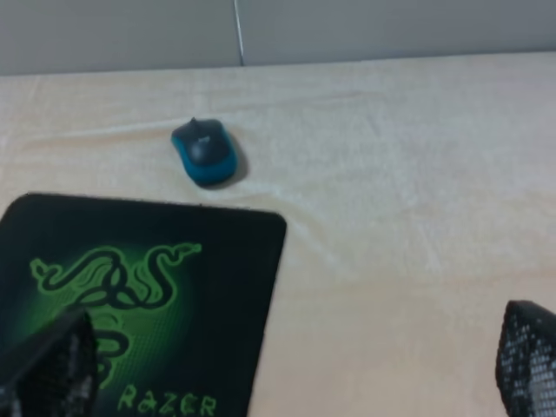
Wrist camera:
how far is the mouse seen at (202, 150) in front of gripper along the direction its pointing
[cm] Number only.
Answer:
40
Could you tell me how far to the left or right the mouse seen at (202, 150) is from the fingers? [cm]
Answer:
8 to the left
